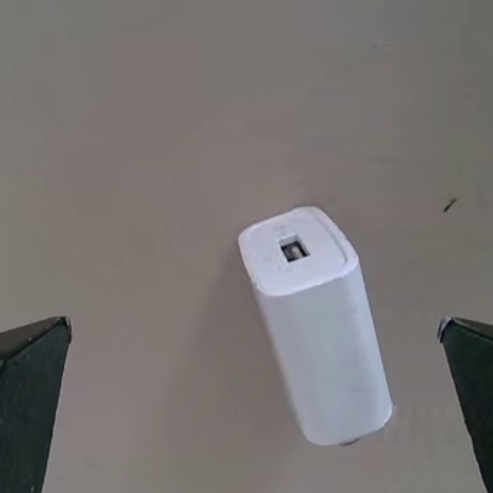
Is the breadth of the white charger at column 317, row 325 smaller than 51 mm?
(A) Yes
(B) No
(A) Yes

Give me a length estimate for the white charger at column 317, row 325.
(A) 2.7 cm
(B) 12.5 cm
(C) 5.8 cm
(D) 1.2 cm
(C) 5.8 cm

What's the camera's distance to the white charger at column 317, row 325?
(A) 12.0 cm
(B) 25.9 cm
(A) 12.0 cm

